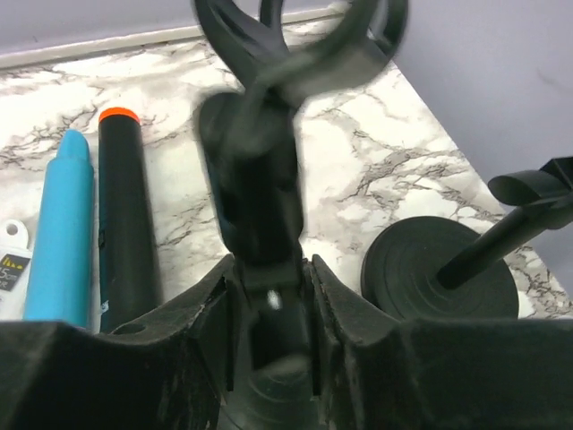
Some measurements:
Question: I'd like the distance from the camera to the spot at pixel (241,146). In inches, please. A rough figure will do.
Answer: approx. 4 in

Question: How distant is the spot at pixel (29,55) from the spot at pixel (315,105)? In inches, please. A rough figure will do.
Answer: approx. 12 in

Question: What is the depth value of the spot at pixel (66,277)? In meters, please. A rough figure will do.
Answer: approx. 0.21 m

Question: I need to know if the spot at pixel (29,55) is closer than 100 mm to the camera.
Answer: no

